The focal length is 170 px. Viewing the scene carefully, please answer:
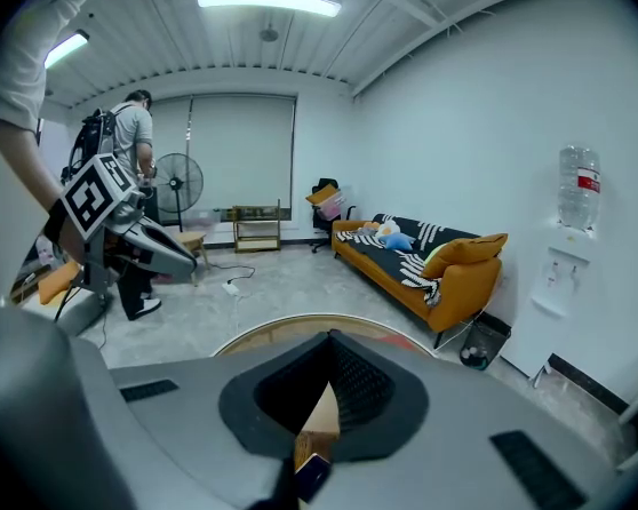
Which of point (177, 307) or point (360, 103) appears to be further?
point (360, 103)

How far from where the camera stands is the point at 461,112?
0.934 meters

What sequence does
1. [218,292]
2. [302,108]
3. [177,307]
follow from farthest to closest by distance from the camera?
[302,108]
[218,292]
[177,307]

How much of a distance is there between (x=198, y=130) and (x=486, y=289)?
3969mm

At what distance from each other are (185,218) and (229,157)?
1.207 metres

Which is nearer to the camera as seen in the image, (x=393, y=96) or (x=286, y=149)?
(x=393, y=96)

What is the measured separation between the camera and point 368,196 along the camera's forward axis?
2469mm

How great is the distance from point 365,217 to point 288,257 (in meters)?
1.338

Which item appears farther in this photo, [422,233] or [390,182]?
[390,182]

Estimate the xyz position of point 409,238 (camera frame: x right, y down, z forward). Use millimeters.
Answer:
(906, -158, 1581)

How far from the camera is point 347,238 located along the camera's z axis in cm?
190.7

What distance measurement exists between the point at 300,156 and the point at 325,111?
0.923 meters

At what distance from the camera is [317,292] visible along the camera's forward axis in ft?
5.118

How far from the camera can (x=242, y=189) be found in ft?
8.367

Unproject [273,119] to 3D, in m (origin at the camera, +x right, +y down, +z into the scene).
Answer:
(-0.778, -2.193, 2.319)

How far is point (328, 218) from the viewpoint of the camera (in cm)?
248.2

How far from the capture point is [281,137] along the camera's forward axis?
2.451 m

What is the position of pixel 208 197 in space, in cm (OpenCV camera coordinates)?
(-177.0, -88.8, 243.0)

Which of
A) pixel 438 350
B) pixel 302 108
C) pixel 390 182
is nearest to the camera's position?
pixel 438 350

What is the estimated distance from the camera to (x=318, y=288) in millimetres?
1617

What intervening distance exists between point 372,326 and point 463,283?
635 mm

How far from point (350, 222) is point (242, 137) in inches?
85.46

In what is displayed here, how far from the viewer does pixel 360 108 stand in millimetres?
2316
